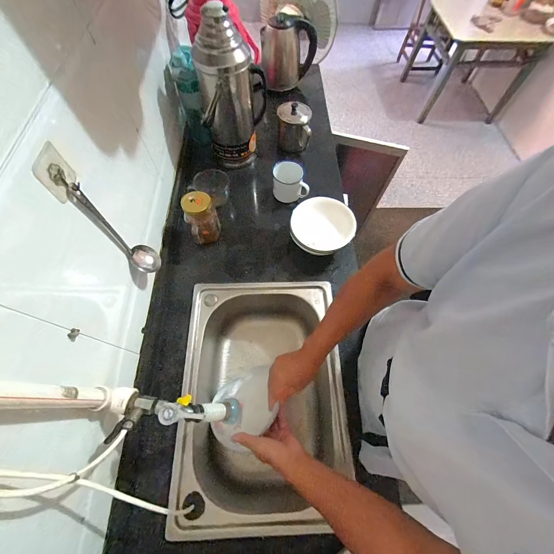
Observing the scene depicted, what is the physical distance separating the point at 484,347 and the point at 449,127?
231.4 centimetres

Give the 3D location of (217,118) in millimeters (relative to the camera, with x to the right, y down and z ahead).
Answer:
(-172, -457, 749)

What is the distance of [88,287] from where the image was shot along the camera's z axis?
2.101 ft

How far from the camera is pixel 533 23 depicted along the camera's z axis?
1410 mm

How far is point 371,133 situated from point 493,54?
733 mm

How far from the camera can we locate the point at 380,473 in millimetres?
491

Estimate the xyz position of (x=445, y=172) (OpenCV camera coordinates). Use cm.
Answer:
(113.4, -70.4, 175.1)

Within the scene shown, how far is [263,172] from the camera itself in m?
0.885

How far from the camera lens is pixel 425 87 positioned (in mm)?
2118

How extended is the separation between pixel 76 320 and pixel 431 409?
71.9 centimetres

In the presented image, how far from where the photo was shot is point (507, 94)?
168.2cm

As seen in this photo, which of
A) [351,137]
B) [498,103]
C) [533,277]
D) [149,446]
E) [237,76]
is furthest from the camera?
[498,103]

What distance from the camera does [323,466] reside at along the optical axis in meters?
0.443

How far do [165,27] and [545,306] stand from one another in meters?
1.057

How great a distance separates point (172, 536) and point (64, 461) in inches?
9.65

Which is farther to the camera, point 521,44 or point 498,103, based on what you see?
point 498,103

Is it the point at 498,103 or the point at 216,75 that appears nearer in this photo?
the point at 216,75

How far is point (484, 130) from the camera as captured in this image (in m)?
1.872

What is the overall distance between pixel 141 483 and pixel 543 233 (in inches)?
25.70

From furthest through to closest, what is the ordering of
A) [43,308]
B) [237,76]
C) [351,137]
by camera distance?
[351,137], [237,76], [43,308]

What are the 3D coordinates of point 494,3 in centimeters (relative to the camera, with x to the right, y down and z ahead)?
(122.2, -154.0, 146.0)

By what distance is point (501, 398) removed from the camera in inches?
7.99
